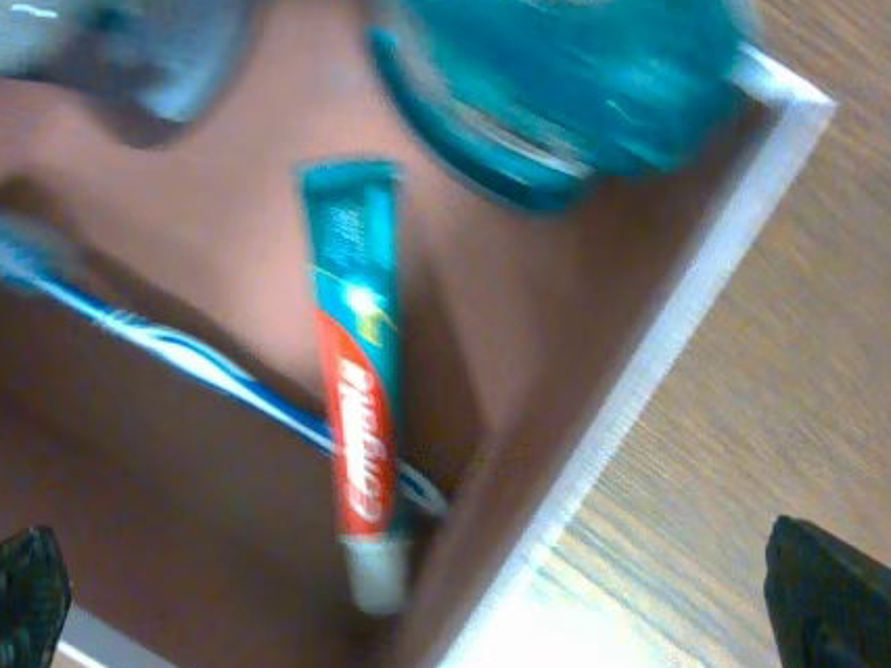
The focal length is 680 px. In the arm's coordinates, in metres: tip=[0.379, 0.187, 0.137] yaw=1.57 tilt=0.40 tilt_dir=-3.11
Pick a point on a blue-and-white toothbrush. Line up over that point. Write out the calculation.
Blue-and-white toothbrush: at (9, 246)
Where the gripper would land: (397, 412)
Gap right in the picture ~ -0.128 m
Gap up in the picture ~ 0.053 m
Picture right, in the arm's axes = (cos(yaw), sin(yaw)) = (cos(1.57), sin(1.57)) = (0.001, 1.000)
Picture up, in the arm's axes = (-sin(yaw), cos(yaw)) = (-1.000, 0.001)
Move = gap right * picture right + gap up * picture up = -0.128 * (0.001, 1.000) + 0.053 * (-1.000, 0.001) = (-0.053, -0.128) m
Target = tip + move = (0.379, 0.187) + (-0.053, -0.128) = (0.326, 0.059) m
Length of the move = sqrt((-0.053)**2 + (-0.128)**2) = 0.139 m
Lined up to begin with (within 0.02 m)? 0.139 >= 0.02, so no
